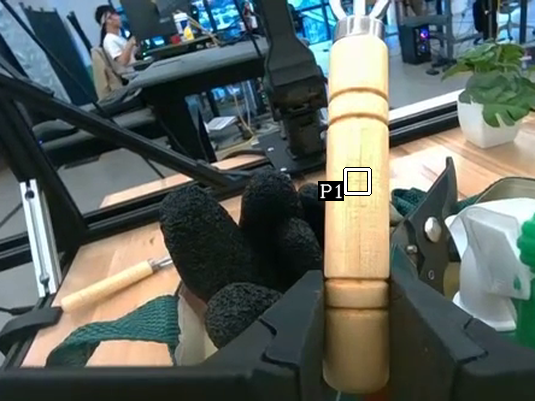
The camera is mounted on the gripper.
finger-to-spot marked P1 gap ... 2.9 centimetres.
